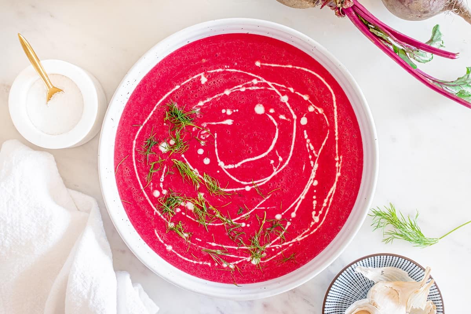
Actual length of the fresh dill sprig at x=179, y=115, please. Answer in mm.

Probably 32 mm.

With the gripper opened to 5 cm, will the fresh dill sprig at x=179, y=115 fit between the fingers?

Yes.

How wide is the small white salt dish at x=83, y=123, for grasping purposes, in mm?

Looks like 78 mm.

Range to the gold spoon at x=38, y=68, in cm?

Looks like 38.2 cm.

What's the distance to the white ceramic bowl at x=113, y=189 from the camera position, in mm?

About 403 mm from the camera.

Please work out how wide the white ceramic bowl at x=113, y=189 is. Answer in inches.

Something like 8.9 in.

